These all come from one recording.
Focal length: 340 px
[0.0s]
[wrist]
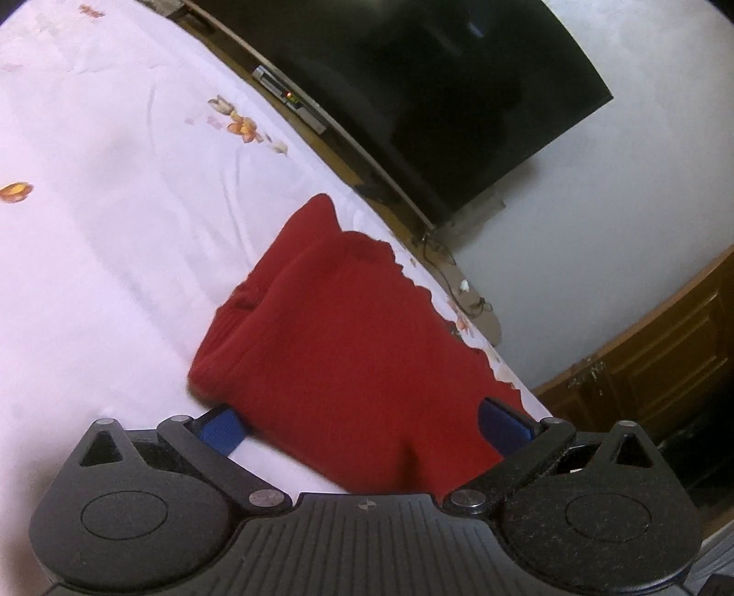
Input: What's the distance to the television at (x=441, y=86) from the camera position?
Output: 73.8 cm
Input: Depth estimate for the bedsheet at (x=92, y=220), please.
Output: 10.5 cm
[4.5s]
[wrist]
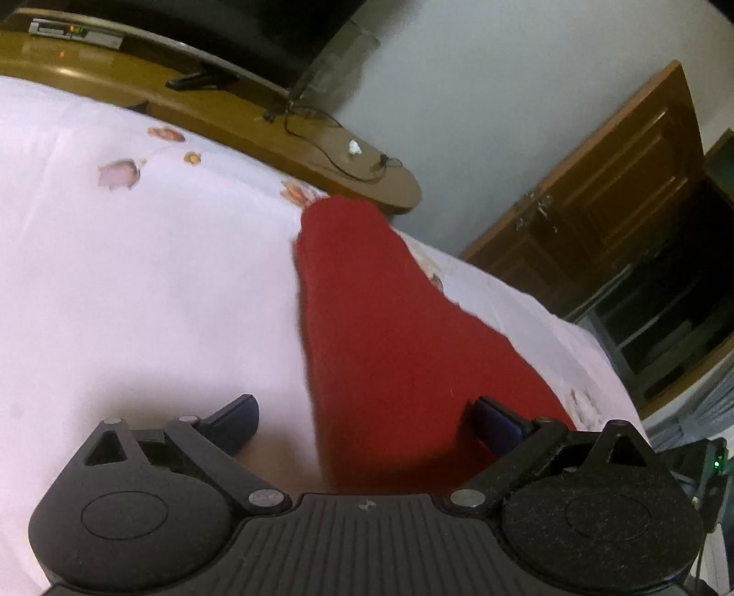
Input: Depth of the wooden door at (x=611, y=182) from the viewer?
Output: 113.3 cm
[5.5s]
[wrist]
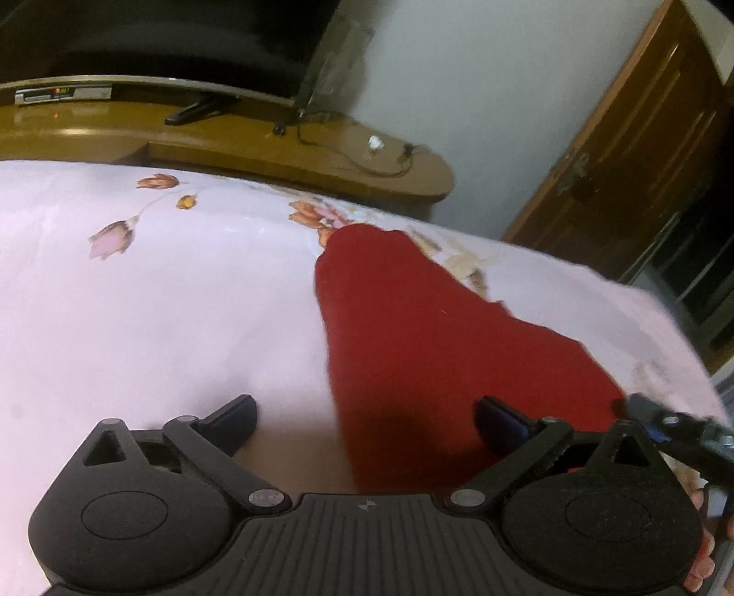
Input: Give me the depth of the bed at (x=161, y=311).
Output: 17.4 cm
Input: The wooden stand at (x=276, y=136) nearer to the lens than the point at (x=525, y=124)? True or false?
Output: true
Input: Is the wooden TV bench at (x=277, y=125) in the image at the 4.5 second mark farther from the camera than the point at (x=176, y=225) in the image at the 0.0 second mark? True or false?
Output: true
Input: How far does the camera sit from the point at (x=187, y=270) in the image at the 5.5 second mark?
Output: 20.3 cm
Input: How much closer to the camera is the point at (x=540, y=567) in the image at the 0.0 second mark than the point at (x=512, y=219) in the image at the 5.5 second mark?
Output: 128.1 cm
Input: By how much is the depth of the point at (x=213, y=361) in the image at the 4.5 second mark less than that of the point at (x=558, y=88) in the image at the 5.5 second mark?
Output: 74.3 cm
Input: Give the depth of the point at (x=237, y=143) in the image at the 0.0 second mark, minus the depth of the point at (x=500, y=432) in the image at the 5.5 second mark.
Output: 13.7 cm
